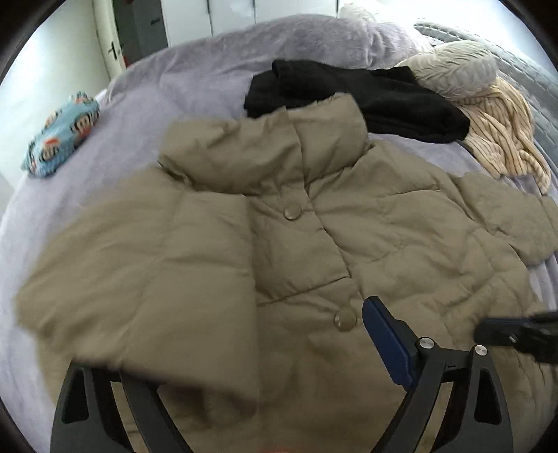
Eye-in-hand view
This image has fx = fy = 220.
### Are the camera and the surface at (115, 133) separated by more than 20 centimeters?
Yes

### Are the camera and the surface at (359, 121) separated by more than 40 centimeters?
No

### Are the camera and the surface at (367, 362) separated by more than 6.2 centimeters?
Yes

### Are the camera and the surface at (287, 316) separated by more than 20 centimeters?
No

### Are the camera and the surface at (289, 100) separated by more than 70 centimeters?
No

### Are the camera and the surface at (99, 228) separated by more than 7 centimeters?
Yes

